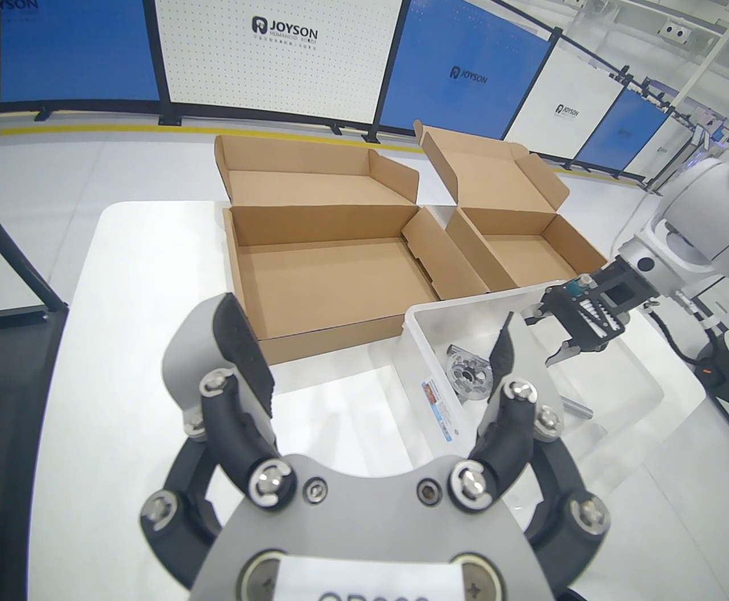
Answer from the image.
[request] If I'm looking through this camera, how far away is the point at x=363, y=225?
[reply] 492 millimeters
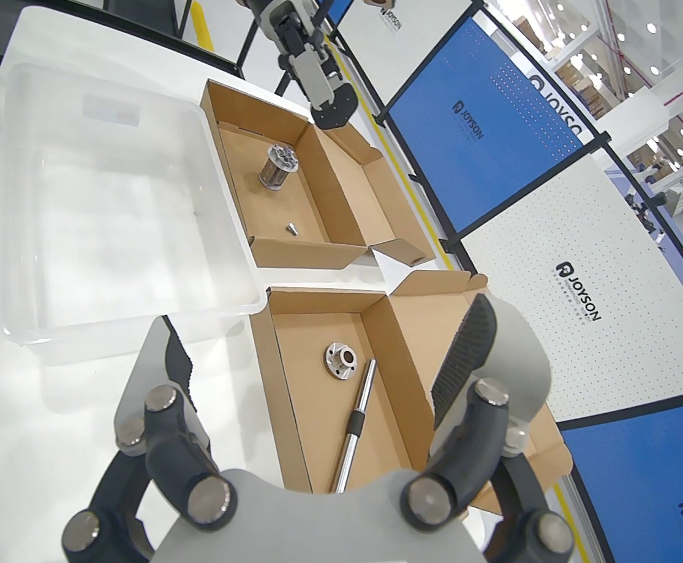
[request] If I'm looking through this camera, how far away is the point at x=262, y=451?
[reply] 307 millimeters
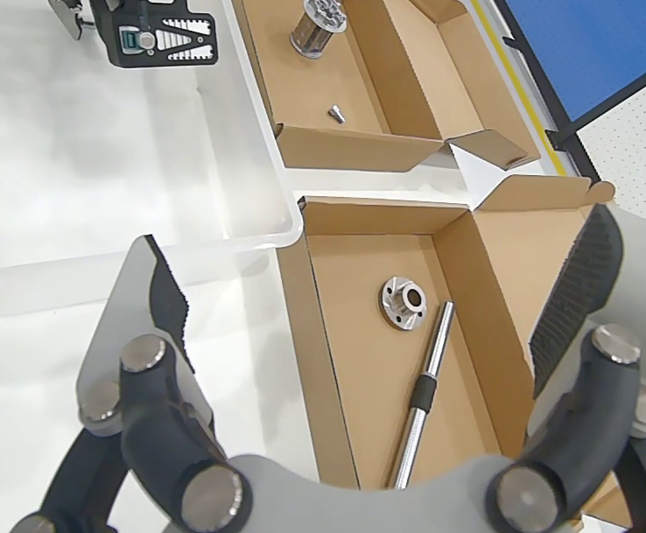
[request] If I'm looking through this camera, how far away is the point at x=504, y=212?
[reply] 457 millimeters
